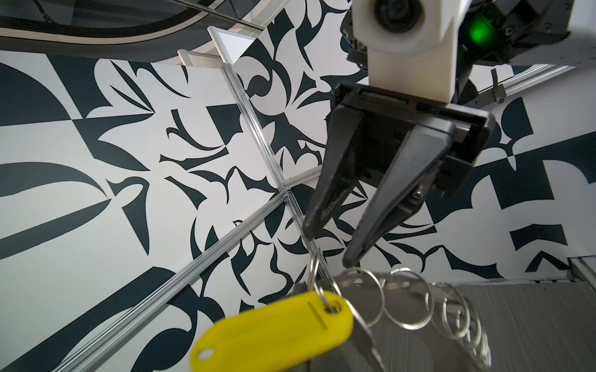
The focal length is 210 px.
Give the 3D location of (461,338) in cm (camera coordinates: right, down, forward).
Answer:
(4.8, 4.7, 6.4)

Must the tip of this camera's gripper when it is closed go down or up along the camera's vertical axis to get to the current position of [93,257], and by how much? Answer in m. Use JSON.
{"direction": "down", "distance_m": 0.094}

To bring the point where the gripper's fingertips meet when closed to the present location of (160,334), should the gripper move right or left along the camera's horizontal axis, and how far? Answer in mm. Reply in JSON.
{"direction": "left", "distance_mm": 46}

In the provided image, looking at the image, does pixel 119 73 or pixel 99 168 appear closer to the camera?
pixel 99 168

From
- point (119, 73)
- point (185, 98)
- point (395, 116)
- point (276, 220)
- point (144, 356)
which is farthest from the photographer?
point (276, 220)

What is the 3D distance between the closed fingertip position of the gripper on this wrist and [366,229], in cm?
4.3

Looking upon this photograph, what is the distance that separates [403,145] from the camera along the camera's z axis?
0.377ft

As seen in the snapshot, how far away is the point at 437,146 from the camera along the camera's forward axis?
110mm

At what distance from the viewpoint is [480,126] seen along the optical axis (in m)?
0.117

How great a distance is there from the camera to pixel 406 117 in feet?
0.405

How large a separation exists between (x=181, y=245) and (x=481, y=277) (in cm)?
86.4

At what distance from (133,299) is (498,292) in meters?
0.857

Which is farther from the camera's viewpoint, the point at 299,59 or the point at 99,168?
the point at 299,59

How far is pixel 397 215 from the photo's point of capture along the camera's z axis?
0.136 meters

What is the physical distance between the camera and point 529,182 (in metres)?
0.512

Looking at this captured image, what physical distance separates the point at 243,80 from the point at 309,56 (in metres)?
0.290

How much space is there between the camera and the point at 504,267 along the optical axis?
0.596 meters

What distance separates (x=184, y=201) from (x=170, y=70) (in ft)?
1.263

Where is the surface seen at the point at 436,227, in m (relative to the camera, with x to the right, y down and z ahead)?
(0.406, 0.143, 0.645)

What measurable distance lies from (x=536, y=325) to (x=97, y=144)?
1006mm

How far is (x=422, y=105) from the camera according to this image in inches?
5.08

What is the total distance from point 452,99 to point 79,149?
635 millimetres

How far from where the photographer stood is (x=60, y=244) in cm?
37.5

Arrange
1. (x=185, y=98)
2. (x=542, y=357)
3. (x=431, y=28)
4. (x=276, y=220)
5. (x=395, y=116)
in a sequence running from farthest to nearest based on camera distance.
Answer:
(x=276, y=220) → (x=185, y=98) → (x=542, y=357) → (x=395, y=116) → (x=431, y=28)

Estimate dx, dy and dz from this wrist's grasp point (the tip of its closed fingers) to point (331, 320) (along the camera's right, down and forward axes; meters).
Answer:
(0.009, -0.010, -0.031)

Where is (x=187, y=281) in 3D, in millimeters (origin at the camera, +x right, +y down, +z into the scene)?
(-276, 228, 486)

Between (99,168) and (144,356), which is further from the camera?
(99,168)
